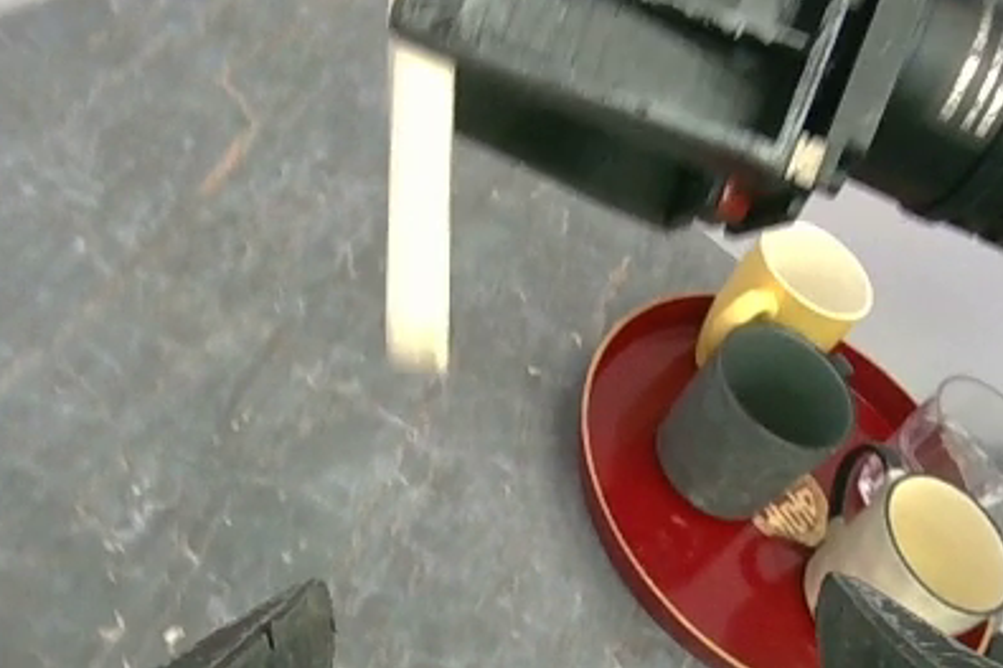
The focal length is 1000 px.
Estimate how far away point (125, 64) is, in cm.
60.3
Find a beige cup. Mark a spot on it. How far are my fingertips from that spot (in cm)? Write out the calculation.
Where the fingertips would meet: at (575, 603), depth ≈ 14.9 cm
Beige cup: at (801, 283), depth ≈ 59.4 cm
Forward = object depth − fingertip depth = 59.4 − 14.9 = 44.5 cm
Right of the fingertips ≈ 13.0 cm
Down from the fingertips ≈ -13.5 cm
Distance = √(forward² + right² + down²) = √(44.5² + 13.0² + (-13.5)²) = 48.3 cm
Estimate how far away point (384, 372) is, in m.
0.560
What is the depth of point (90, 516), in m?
0.445
